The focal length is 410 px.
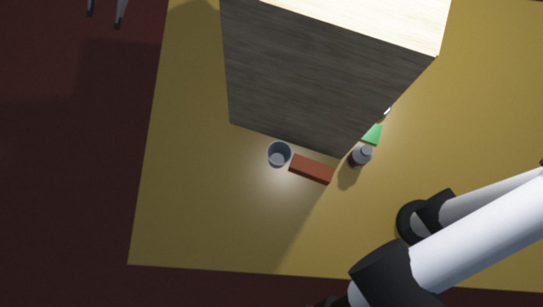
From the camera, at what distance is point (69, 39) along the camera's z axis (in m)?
1.883

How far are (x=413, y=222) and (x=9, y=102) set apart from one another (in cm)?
173.1

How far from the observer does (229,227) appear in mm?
1102

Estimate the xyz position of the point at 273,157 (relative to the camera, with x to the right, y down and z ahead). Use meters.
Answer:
(0.006, 0.012, 1.159)

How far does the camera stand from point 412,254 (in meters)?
0.610

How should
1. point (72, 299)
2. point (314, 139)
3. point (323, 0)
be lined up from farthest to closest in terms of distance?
point (72, 299)
point (314, 139)
point (323, 0)

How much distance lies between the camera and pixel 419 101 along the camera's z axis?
1.244 metres

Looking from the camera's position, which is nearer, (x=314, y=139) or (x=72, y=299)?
(x=314, y=139)

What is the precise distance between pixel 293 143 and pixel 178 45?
18.21 inches

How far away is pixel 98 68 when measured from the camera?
1.853 metres

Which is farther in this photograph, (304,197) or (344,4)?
(304,197)

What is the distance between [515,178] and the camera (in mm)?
714

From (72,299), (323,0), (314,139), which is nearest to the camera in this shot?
(323,0)

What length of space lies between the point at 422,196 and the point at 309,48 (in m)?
0.673

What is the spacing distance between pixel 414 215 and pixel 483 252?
51.7 cm

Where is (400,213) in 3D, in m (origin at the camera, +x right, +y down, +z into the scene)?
(0.354, 0.166, 1.113)

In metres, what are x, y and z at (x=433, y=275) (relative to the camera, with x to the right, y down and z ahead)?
(0.234, 0.177, 0.586)

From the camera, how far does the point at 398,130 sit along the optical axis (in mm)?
1213

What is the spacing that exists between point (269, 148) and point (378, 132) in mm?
336

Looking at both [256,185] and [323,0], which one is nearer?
[323,0]

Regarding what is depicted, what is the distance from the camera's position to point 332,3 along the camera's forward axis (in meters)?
0.613

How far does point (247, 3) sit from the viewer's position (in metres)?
0.621

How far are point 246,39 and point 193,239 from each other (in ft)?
1.932
